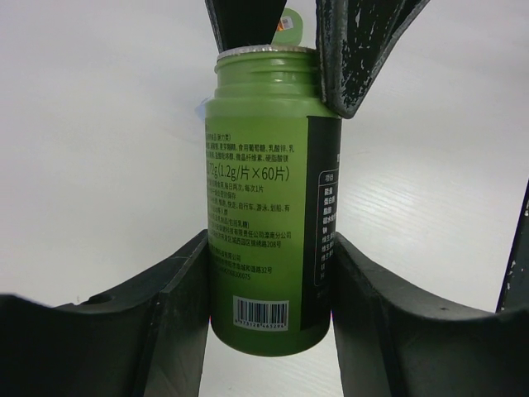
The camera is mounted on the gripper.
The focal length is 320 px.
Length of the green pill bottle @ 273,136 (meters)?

I'd put the green pill bottle @ 273,136 at 0.10 meters.

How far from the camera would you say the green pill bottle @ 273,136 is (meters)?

That's 0.10 meters.

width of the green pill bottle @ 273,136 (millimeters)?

Around 46 millimeters across.

